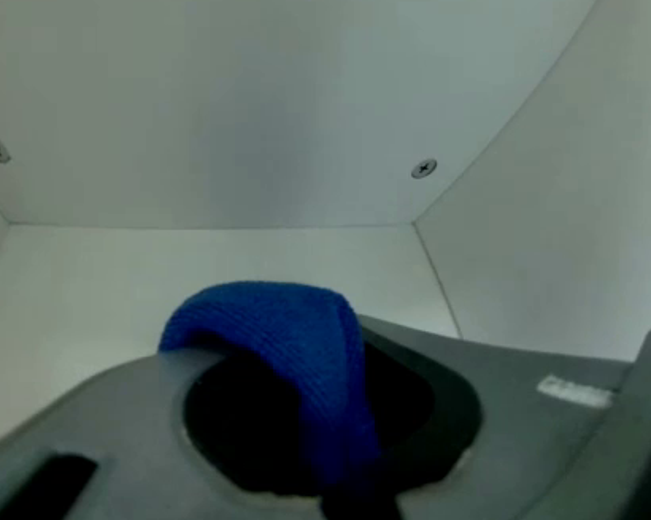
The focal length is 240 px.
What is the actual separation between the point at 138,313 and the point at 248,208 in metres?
0.07

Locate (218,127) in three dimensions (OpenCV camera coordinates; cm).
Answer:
(-3.5, -4.2, 6.5)

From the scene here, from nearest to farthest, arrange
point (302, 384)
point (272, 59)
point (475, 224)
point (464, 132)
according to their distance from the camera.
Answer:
point (272, 59) < point (302, 384) < point (464, 132) < point (475, 224)

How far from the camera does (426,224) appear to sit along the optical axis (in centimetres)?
16.5

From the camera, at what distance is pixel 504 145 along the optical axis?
101 mm

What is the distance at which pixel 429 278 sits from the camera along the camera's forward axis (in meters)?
0.16

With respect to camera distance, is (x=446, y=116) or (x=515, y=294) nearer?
(x=446, y=116)

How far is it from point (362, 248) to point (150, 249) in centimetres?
12.2

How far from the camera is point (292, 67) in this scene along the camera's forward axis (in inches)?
2.09

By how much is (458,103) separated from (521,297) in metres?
0.10

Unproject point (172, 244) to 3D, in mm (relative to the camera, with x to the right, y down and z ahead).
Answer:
(-79, -5, 111)

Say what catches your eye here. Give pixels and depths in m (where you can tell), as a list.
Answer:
- blue cloth (280,346)
- compartment floor (121,276): 0.097 m

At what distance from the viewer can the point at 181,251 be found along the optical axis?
113 millimetres

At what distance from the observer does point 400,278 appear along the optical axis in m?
0.15

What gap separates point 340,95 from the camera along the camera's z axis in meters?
0.07

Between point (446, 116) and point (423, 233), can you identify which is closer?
point (446, 116)

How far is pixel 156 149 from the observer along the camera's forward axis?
0.07 metres

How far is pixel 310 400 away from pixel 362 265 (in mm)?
89
